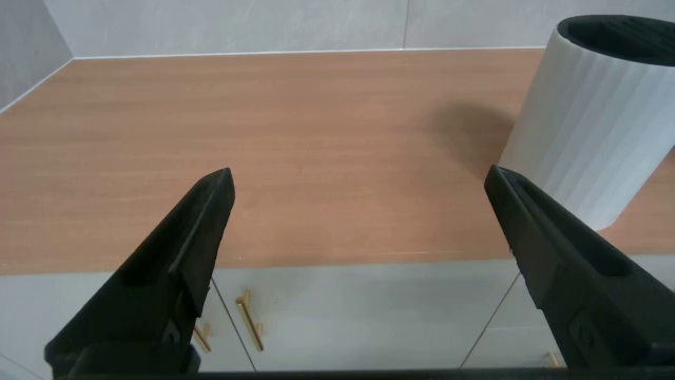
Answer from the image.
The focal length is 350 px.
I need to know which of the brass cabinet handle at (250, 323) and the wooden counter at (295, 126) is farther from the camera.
the wooden counter
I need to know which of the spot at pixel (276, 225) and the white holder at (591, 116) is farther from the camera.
the spot at pixel (276, 225)
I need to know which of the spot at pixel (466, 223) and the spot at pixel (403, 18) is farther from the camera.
the spot at pixel (403, 18)
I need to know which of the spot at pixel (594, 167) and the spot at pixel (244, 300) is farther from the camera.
the spot at pixel (244, 300)
